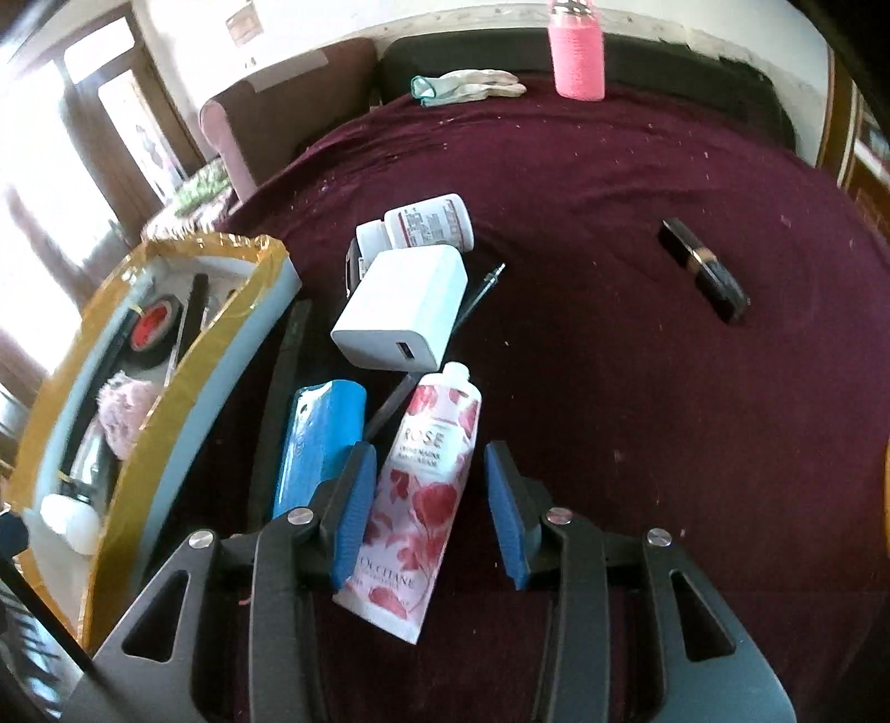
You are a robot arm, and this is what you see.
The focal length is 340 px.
Which of the white charger or the rose hand-cream tube would a wiper moving downward from the image's top border reach sooner?
The white charger
With y growing downward, would a filter keeping objects whose y is greater than the y of the white charger keep the rose hand-cream tube?
Yes
Is there more horizontal room between the maroon cloth at (628,365) and the right edge of the photo than between it and the left edge?
No
Would the maroon cloth at (628,365) have to move rightward in the picture to reach its centre?
No
